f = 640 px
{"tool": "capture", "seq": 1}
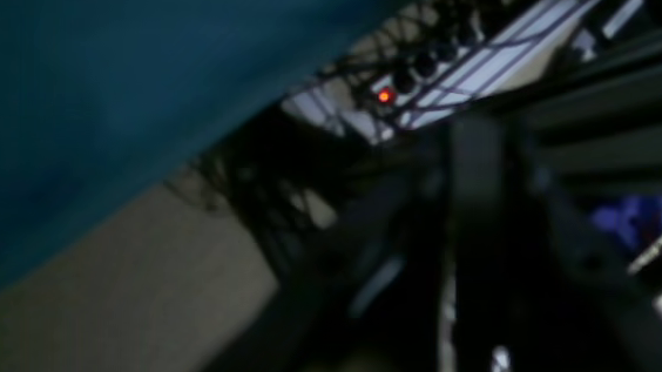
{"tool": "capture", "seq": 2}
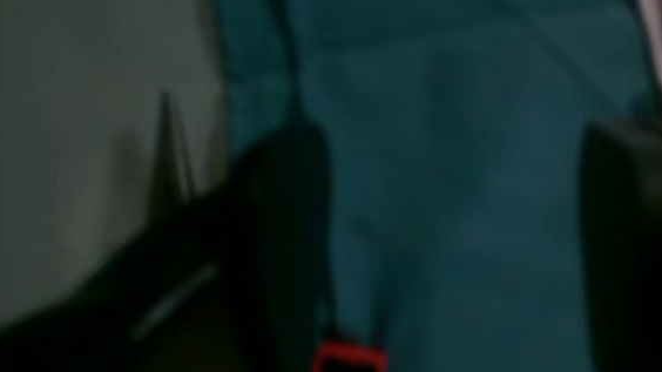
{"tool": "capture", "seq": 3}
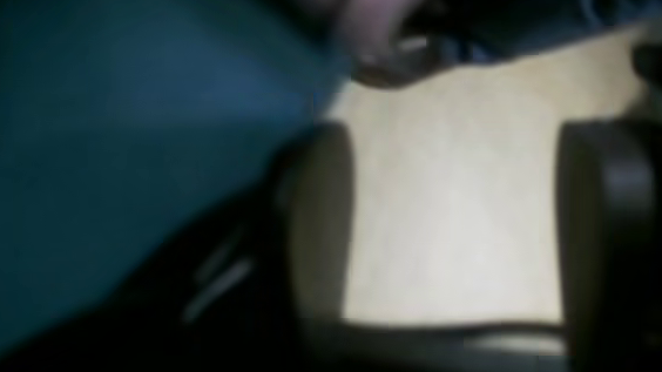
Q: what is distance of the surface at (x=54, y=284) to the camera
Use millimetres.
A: 90mm.
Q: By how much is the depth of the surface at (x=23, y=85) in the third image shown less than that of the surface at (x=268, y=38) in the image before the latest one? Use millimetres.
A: 203mm.
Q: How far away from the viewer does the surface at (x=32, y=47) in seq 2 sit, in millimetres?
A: 321mm.
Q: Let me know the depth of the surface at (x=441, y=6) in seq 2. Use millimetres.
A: 276mm.
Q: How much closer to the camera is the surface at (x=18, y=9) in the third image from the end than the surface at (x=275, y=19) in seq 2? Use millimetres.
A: 87mm.
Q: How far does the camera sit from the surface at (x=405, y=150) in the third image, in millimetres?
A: 1151mm.
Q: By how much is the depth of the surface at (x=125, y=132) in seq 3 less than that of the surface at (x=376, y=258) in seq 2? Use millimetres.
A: 170mm.
